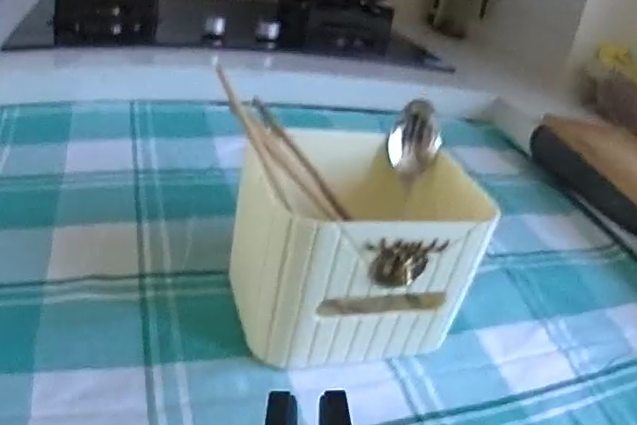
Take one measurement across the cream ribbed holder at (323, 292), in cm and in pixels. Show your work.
True size: about 17.8 cm
Edges: (356, 361), (371, 134)
Apparent size = sqrt((371 - 356)^2 + (361 - 134)^2) = 227 px
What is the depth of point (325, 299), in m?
0.34
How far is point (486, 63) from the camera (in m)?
1.02
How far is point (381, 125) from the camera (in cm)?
75.3
